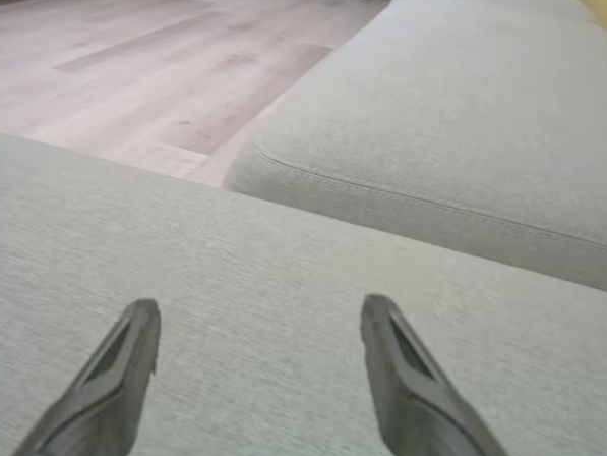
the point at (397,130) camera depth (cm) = 50.6
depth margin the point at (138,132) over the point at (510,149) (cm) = 77.8
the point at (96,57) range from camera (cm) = 174.4
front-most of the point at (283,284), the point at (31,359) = point at (31,359)
